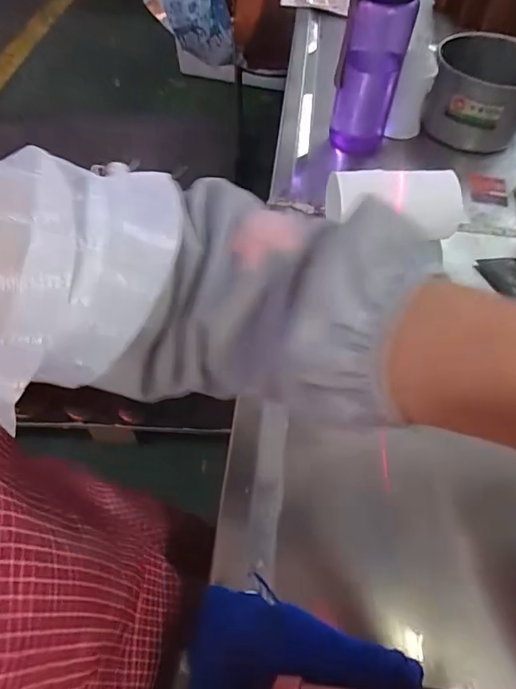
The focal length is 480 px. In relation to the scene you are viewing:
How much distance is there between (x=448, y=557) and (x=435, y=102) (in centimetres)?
53.0

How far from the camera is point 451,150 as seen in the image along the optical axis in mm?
644

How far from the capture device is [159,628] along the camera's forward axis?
322 millimetres

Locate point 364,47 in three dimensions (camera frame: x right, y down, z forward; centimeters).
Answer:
(12.7, -35.6, 56.6)

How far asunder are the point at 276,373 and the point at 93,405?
0.773 m

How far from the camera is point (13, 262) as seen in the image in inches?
7.47

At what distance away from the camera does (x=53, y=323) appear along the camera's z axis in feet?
0.682

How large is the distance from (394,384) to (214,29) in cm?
126.1

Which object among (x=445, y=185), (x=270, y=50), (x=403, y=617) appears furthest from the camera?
(x=270, y=50)

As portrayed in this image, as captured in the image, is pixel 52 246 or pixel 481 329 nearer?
pixel 481 329

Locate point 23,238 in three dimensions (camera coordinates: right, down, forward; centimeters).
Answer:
(-9.5, -4.3, 19.0)

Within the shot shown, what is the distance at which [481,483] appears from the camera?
1.268 ft

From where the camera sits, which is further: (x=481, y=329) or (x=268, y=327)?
(x=268, y=327)

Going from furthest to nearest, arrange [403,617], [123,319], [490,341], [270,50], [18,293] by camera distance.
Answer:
[270,50], [403,617], [123,319], [18,293], [490,341]

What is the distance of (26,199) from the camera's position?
0.199m

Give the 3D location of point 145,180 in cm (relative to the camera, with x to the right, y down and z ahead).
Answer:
(-5.9, -8.6, 24.7)

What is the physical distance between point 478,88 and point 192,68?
70.01 inches

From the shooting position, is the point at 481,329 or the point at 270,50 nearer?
the point at 481,329

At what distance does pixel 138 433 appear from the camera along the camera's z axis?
1.055 m

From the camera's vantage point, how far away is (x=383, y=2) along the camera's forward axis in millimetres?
485

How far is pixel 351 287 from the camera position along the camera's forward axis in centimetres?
19.4

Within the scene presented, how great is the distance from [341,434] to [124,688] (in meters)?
0.220

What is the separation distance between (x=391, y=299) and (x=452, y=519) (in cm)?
27.5
